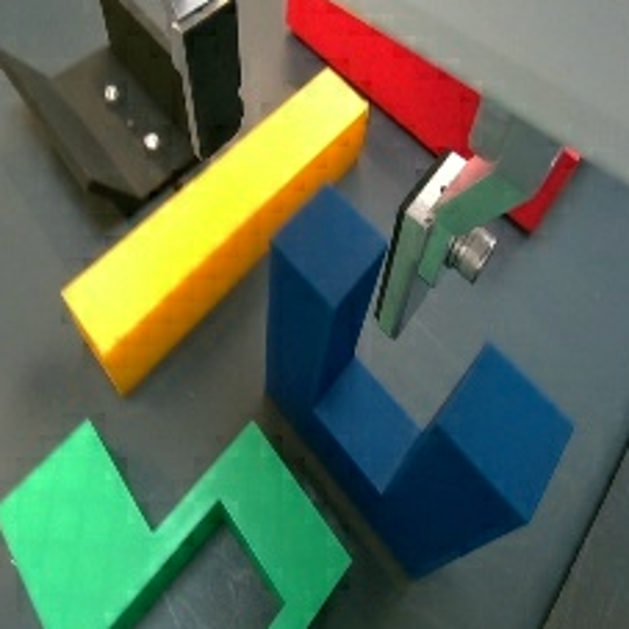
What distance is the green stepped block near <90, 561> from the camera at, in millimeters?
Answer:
roughly 171 mm
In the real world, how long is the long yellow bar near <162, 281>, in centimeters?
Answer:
roughly 19.4 cm
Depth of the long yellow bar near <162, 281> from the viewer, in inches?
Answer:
roughly 8.5 in
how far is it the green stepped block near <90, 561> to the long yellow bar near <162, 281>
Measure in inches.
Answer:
roughly 3.9 in
